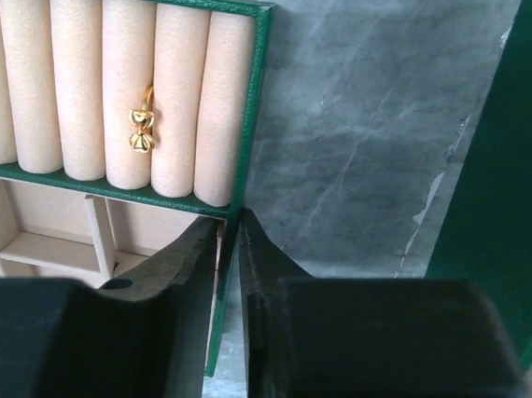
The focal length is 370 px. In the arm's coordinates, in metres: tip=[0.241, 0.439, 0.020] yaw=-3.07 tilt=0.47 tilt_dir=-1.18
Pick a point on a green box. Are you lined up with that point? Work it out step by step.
Green box: pixel (259, 10)
Going straight down, the gripper lands at: (227, 217)
Offset right in the image ≈ 0.014 m
Offset up in the image ≈ 0.077 m
Image right, in the arm's axes = (cos(yaw), sin(yaw)) = (cos(-3.07), sin(-3.07)) = (-0.997, -0.072)
Image up, in the arm's axes = (-sin(yaw), cos(yaw)) = (0.072, -0.997)
Move = offset right * image right + offset up * image up = 0.014 * (-0.997, -0.072) + 0.077 * (0.072, -0.997) = (-0.008, -0.078) m
New position = tip + move = (0.241, 0.439) + (-0.008, -0.078) = (0.233, 0.361) m
Distance to move = sqrt((-0.008)^2 + (-0.078)^2) = 0.078 m
Lined up (within 0.02 m)? 0.078 >= 0.02, so no
